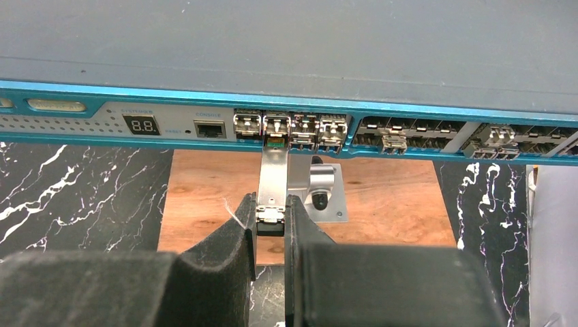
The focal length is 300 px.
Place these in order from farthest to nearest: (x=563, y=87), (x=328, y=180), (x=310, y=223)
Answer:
1. (x=328, y=180)
2. (x=563, y=87)
3. (x=310, y=223)

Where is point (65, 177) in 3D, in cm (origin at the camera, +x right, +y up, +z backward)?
(-33.8, -1.7, -44.1)

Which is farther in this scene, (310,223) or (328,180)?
(328,180)

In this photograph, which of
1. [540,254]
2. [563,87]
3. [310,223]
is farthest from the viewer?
[540,254]

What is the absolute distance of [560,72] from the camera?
176 millimetres

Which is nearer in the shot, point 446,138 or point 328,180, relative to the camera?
point 446,138

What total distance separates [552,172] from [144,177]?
732 millimetres

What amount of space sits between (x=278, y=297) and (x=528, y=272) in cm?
39.3

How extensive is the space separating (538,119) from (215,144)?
6.75 inches

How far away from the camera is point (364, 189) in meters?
0.477

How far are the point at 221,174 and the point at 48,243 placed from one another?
9.77 inches

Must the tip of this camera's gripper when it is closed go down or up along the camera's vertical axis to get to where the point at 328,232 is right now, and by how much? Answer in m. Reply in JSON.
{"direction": "down", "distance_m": 0.080}

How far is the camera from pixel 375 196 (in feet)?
1.553

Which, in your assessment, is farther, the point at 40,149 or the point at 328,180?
the point at 40,149

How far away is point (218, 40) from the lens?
0.532 ft

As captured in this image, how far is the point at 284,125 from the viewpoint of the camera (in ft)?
0.490

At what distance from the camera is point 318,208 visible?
0.413 m

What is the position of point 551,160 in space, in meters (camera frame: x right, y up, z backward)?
(0.167, 0.004, -0.187)

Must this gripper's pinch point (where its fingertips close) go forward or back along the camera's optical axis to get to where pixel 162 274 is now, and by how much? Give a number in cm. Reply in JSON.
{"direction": "back", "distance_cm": 11.2}

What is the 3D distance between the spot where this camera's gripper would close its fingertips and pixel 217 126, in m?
0.050

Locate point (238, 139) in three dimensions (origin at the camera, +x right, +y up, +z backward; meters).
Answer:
(-0.028, 0.015, -0.165)

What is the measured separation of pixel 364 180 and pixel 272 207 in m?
0.377

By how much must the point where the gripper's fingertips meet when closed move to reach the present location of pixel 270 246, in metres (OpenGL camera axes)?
(-0.019, -0.096, -0.268)

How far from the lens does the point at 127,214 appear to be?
1.397ft

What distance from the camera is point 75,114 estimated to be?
14.2cm

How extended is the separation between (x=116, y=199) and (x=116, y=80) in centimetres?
35.5

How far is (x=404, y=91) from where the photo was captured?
5.99 inches
